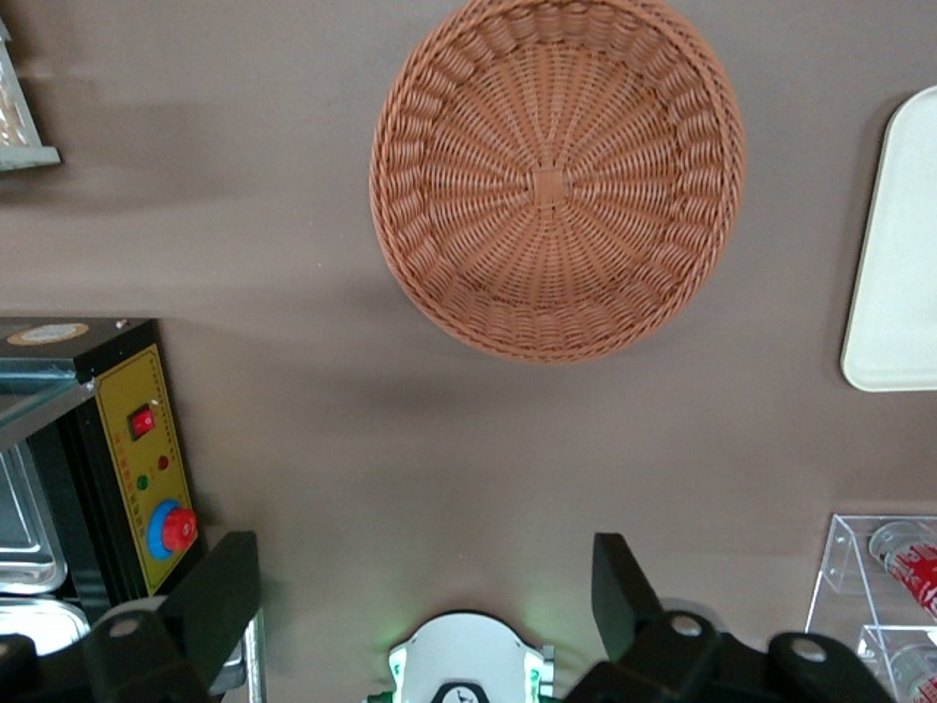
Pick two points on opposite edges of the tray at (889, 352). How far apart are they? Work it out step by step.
Physical span ≈ 24.2 cm
Opposite edges: (889, 125), (889, 390)
Apparent span = 390 - 125 = 265 px
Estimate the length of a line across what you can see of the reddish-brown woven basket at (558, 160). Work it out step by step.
Physical span ≈ 28.9 cm
Opposite edges: (371, 181), (741, 181)
Apparent span = 741 - 371 = 370 px
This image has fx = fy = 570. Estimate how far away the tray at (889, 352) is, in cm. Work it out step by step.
Depth = focal length × physical span / apparent span = 570 × 24.2 / 265 = 52.1 cm
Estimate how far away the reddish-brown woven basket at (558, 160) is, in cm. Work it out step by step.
Depth = focal length × physical span / apparent span = 570 × 28.9 / 370 = 44.5 cm
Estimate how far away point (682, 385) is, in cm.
55.7
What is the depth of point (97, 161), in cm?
51.0
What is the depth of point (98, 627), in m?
0.104
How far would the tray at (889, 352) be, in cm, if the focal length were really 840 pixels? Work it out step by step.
Depth = focal length × physical span / apparent span = 840 × 24.2 / 265 = 76.7 cm
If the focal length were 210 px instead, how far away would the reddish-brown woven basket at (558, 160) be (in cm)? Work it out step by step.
Depth = focal length × physical span / apparent span = 210 × 28.9 / 370 = 16.4 cm
